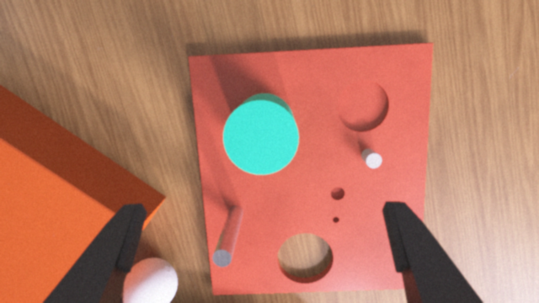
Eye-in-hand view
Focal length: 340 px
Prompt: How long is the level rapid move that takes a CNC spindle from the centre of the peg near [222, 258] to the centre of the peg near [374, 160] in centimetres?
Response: 10.6 cm

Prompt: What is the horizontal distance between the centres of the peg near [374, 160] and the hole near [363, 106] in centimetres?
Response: 3.6 cm

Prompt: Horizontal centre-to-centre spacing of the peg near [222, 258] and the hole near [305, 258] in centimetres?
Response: 6.6 cm

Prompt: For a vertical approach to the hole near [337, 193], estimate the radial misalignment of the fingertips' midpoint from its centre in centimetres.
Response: 6.6 cm

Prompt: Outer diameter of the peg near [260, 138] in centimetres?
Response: 4.1 cm

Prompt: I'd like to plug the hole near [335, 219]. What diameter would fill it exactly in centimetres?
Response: 0.5 cm

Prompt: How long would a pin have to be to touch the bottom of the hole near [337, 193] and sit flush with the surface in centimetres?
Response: 0.4 cm

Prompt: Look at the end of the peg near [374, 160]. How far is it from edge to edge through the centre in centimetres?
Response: 1.0 cm

